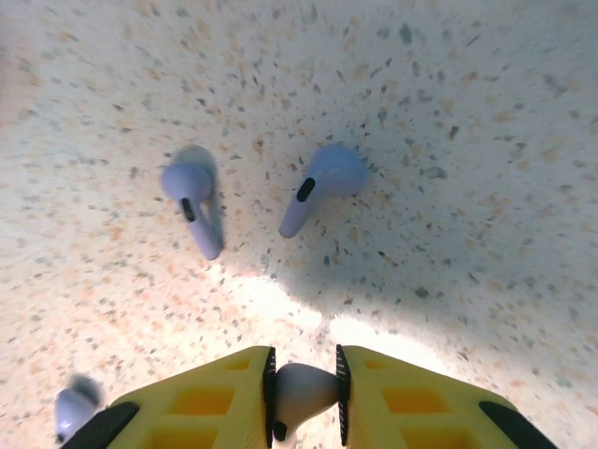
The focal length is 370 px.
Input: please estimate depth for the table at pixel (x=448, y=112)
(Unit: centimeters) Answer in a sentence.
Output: The table at pixel (x=448, y=112) appears at a camera distance of 10.0 cm.
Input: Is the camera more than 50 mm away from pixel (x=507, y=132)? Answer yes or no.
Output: Yes.
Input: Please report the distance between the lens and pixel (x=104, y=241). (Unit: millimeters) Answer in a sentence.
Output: The camera sees pixel (x=104, y=241) at a depth of 136 mm.
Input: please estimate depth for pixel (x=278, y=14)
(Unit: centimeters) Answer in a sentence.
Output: In camera coordinates, pixel (x=278, y=14) has a depth of 10.5 cm.
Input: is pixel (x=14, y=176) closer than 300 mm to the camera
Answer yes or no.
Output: Yes.
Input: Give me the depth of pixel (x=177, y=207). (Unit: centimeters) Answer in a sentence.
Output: The estimated depth of pixel (x=177, y=207) from the camera is 12.6 cm.
